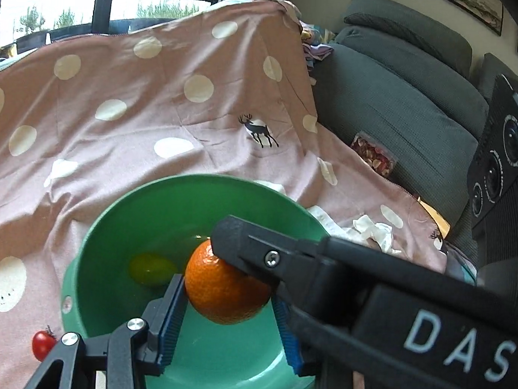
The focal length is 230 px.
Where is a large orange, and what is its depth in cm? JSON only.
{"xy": [228, 287], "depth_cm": 9.3}
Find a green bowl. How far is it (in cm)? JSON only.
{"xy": [111, 218], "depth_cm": 16.6}
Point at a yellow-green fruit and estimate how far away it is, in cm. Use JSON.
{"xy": [151, 268], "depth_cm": 19.0}
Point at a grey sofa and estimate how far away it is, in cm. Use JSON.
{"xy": [401, 101], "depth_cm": 45.6}
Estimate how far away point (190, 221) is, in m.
0.23
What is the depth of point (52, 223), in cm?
20.4
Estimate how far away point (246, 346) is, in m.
0.18
